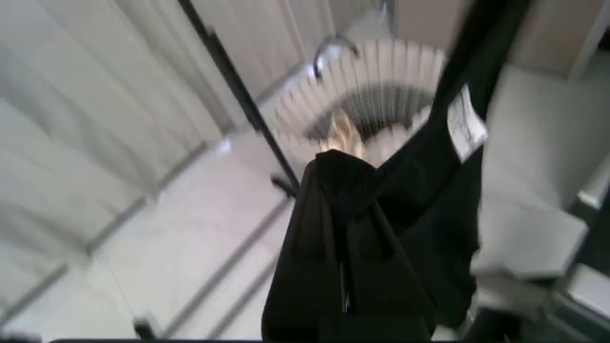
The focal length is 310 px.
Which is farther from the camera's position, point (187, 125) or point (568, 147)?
point (187, 125)

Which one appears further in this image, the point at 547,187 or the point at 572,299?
the point at 547,187

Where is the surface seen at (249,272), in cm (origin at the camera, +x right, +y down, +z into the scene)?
(-19.3, 35.6, 111.0)

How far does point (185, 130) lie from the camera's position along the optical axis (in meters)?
1.431

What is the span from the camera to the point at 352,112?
3.541 ft

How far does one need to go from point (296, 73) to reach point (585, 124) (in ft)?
4.092

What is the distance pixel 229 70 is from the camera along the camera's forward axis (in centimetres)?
68.9

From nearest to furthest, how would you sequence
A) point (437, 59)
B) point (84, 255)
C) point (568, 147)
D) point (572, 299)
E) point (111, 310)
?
point (572, 299) → point (437, 59) → point (568, 147) → point (111, 310) → point (84, 255)

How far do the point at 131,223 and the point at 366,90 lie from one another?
3.845 ft

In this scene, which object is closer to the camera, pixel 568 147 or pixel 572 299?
pixel 572 299

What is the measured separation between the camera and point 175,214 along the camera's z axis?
1353mm

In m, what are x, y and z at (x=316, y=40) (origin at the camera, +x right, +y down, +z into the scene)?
(0.073, -0.697, 1.618)

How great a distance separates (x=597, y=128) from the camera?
106.5 centimetres

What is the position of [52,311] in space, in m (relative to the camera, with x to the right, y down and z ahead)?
(-1.014, 0.560, 1.240)

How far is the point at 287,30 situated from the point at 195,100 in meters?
0.574

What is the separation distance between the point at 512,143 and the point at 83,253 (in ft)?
5.807

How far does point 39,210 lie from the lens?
1163 millimetres

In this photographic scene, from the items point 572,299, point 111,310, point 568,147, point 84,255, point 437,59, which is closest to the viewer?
point 572,299

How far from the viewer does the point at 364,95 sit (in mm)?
1034

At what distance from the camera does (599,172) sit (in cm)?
80.5

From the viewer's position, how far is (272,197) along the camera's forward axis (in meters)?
1.269

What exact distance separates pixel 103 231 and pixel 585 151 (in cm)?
190.8

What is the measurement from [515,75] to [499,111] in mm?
224
